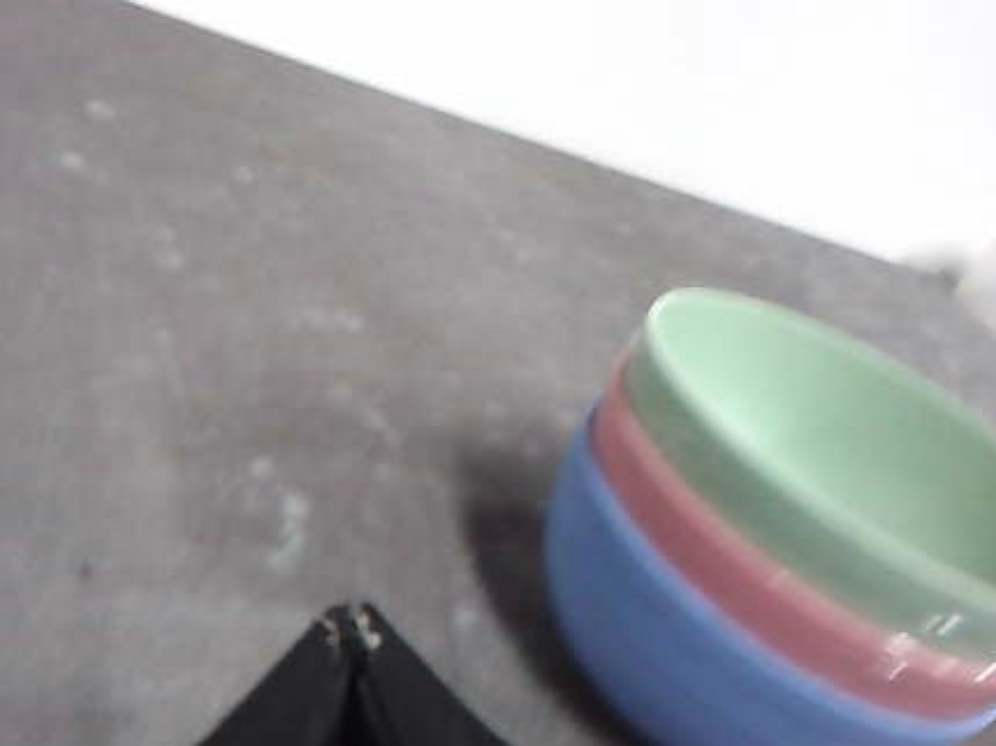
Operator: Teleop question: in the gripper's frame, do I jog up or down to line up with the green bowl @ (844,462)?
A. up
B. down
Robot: B. down
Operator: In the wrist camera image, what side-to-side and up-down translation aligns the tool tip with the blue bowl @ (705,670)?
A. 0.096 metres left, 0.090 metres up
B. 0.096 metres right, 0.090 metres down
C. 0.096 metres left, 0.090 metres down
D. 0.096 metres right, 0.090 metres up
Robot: B. 0.096 metres right, 0.090 metres down
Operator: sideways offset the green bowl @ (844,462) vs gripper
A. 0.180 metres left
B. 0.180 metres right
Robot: B. 0.180 metres right
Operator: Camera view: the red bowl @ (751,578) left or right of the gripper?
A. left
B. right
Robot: B. right
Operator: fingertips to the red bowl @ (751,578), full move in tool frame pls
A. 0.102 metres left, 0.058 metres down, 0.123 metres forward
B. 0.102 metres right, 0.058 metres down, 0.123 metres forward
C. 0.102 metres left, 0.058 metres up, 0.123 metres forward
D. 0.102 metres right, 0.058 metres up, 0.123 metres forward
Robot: B. 0.102 metres right, 0.058 metres down, 0.123 metres forward
